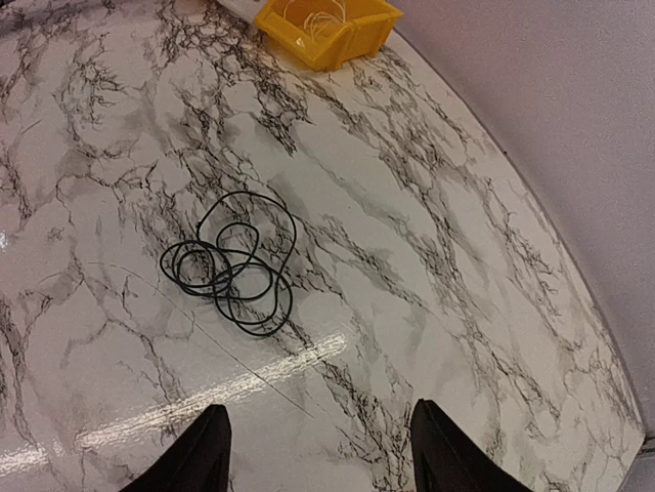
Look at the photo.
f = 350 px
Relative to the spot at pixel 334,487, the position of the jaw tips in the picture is higher.
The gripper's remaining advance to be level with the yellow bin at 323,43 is 38 centimeters.
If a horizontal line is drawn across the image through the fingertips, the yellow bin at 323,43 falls above it.
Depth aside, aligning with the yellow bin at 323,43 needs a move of 1 centimeter right and 14 centimeters up.
